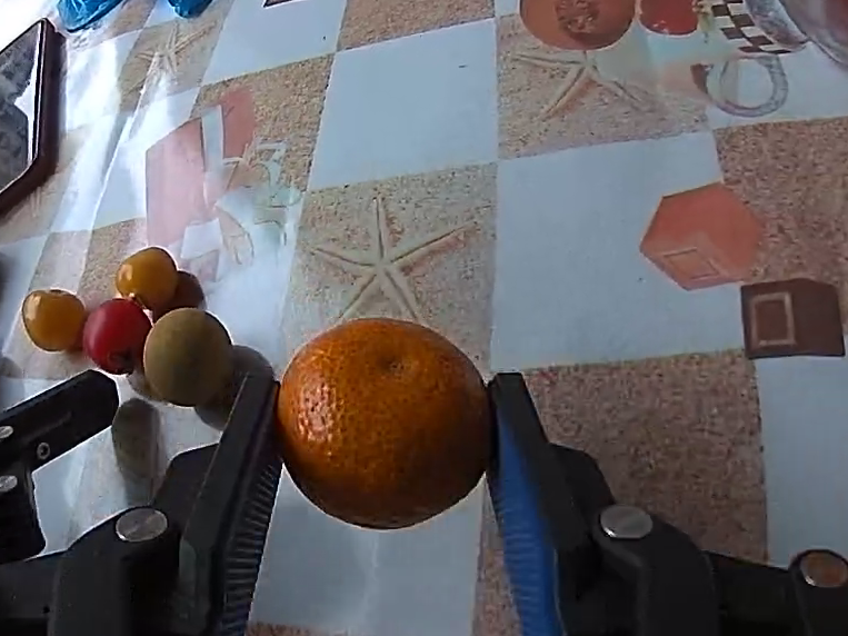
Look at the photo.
Q: Camera distance of the small glossy red tomato at [116, 329]?
[A] 7.7 in
[B] 15.7 in
A: [A] 7.7 in
Q: How wide do my fingers need to spread to hold the small orange fruit at [381, 405]?
[A] 1.3 in
[B] 2.8 in
[C] 0.6 in
A: [A] 1.3 in
Q: How far away does the small orange fruit at [381, 405] sit from the point where this was shot?
[A] 4.0 in
[B] 7.7 in
A: [A] 4.0 in
